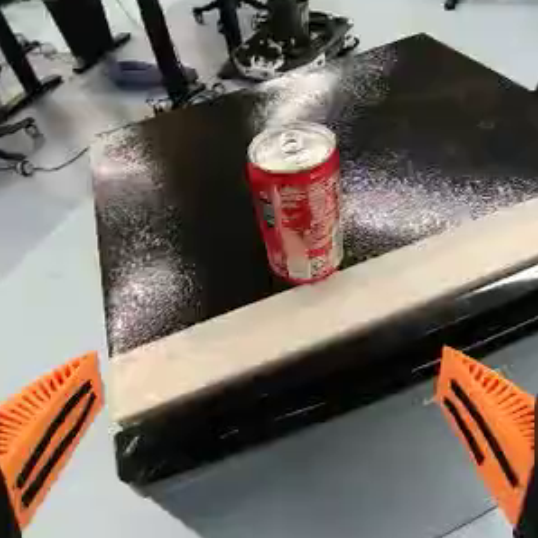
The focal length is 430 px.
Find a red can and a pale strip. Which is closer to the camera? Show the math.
Red can: pixel (295, 163), depth ≈ 25.2 cm
Pale strip: pixel (213, 352), depth ≈ 28.8 cm
Compare the depths: 25.2 < 28.8
Closer to the camera: red can
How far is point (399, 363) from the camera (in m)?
0.284
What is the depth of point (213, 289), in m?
0.330
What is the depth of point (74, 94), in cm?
262.5
